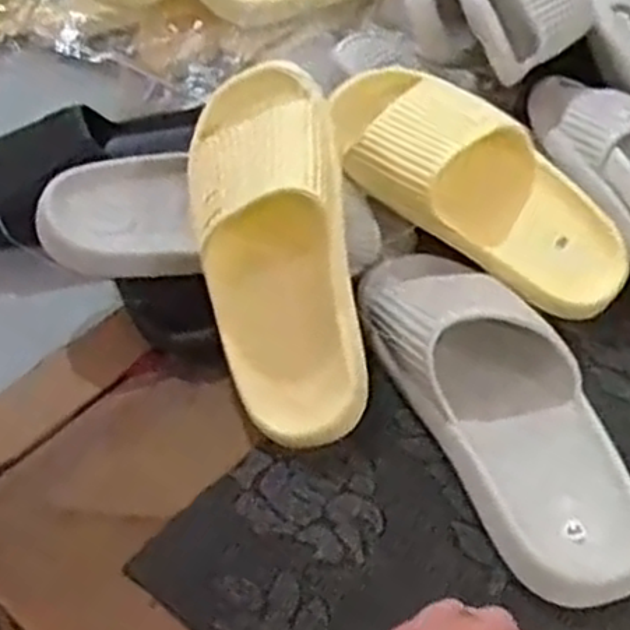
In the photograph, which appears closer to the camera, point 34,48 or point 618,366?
point 618,366

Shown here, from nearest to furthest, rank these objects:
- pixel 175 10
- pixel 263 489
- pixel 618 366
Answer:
1. pixel 263 489
2. pixel 618 366
3. pixel 175 10

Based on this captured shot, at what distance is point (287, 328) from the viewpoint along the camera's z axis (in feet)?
1.992

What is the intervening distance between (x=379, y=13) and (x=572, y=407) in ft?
1.512

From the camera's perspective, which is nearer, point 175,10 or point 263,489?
point 263,489

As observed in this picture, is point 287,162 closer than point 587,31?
Yes

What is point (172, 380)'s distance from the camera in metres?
0.666

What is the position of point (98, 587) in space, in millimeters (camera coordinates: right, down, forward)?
(-127, 160, 549)

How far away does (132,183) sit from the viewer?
67.5 cm

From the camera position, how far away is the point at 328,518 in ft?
1.895

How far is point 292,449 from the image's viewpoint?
1.999ft

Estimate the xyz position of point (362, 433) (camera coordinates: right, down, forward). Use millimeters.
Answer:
(31, 78, 619)

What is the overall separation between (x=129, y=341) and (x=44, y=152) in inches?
6.28

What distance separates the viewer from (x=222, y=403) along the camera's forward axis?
65.8cm

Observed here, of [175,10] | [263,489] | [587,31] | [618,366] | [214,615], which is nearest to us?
[214,615]

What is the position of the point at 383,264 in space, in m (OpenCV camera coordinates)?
(0.051, -0.038, 0.715)

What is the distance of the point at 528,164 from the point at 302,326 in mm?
213

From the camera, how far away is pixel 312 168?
611mm

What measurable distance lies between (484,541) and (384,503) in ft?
0.206

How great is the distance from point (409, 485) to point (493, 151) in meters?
0.240

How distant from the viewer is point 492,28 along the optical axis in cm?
72.1

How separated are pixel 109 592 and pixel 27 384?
0.579 feet

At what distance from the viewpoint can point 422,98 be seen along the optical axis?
0.698 metres
